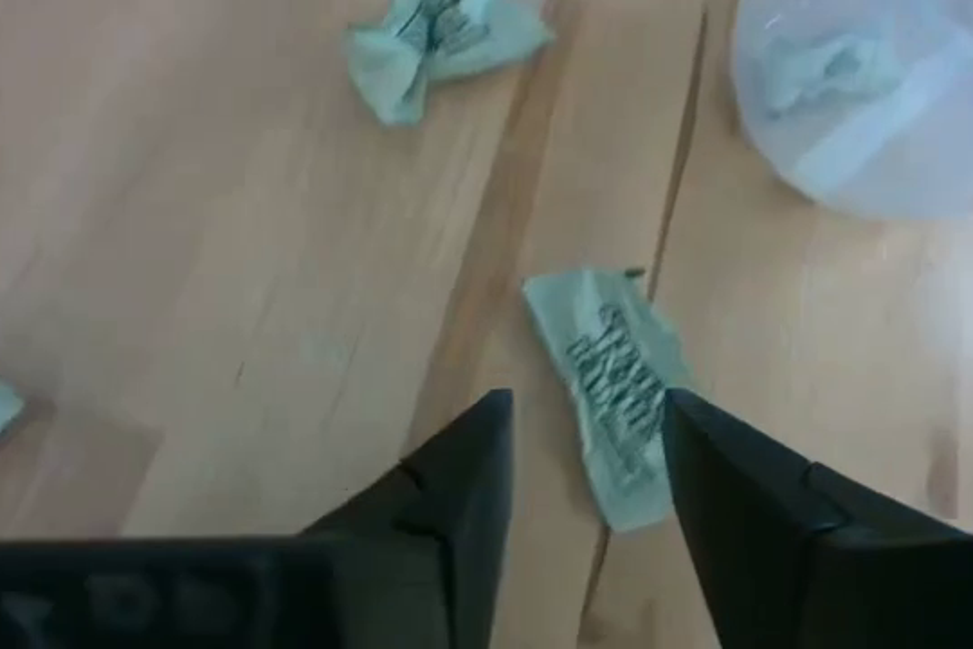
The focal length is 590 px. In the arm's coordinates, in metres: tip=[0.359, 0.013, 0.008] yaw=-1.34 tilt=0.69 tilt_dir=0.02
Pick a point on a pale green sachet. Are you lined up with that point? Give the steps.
Pale green sachet: pixel (611, 343)
Going straight down, the gripper lands at: (581, 432)
Gap right in the image ≈ 0.007 m
Gap up in the image ≈ 0.019 m
Image right, in the arm's axes = (cos(yaw), sin(yaw)) = (cos(-1.34), sin(-1.34)) = (0.229, -0.973)
Image up, in the arm's axes = (-sin(yaw), cos(yaw)) = (0.973, 0.229)
Move = gap right × image right + gap up × image up = 0.007 × (0.229, -0.973) + 0.019 × (0.973, 0.229) = (0.020, -0.002) m
Target = tip + move = (0.359, 0.013) + (0.020, -0.002) = (0.379, 0.011) m
Length of the move = √(0.020² + (-0.002)²) = 0.02010 m
Lined up (within 0.02 m)? 0.02010 ≥ 0.02, so no
